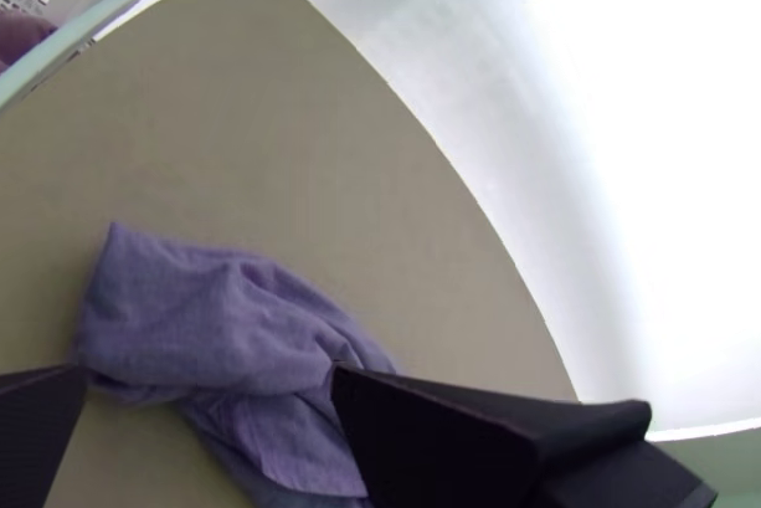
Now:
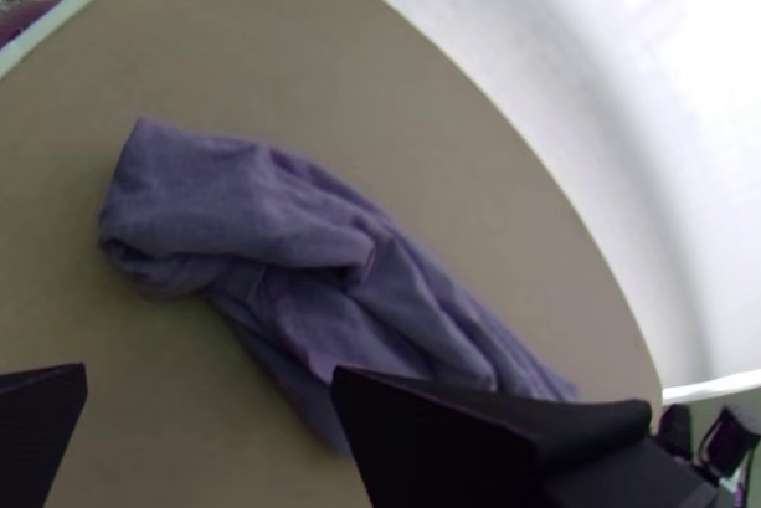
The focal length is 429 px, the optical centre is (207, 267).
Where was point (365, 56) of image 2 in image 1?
[344, 131]
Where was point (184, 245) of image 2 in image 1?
[157, 378]
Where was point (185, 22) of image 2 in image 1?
[167, 87]
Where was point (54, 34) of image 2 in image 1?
[26, 88]
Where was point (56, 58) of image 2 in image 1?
[27, 123]
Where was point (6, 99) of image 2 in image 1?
out of view
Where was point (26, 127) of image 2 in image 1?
out of view
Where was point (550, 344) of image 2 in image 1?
hidden
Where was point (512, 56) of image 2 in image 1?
[487, 129]
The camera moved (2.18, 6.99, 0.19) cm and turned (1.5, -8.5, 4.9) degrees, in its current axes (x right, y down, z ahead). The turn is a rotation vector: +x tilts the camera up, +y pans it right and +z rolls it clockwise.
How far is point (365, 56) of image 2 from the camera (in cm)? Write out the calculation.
Same point in image 1: (344, 131)
Lens distortion: too large to triangulate
Depth by eye ≈ 35.7 cm
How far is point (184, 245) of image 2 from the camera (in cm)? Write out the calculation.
Same point in image 1: (157, 378)
Lens distortion: small
Corrected for the turn = (157, 378) rotated by (-1.5, 8.5, -4.9) degrees = (231, 391)
Parallax in y = 391 - 245 = 146 px
Pixels from centre = 391 - 267 = 124 px
Depth = (focal length * move down - pixels from centre * move ahead) / parallax = (429 * 6.99 - 124 * 0.19) / 146 = (2998.71 - 23.56) / 146 = 2975.15 / 146 = 20.4 cm
